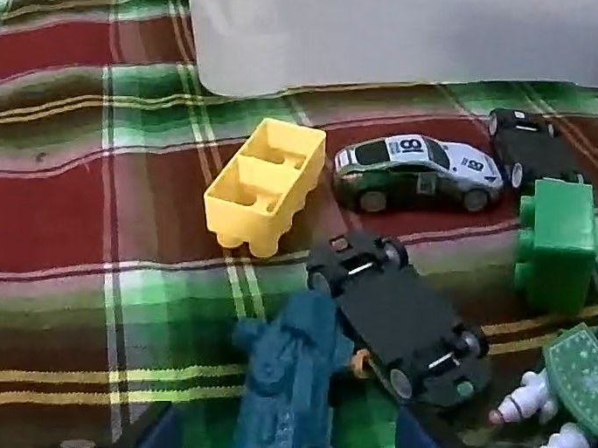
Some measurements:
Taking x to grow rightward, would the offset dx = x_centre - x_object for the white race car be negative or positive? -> negative
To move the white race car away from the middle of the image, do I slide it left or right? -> right
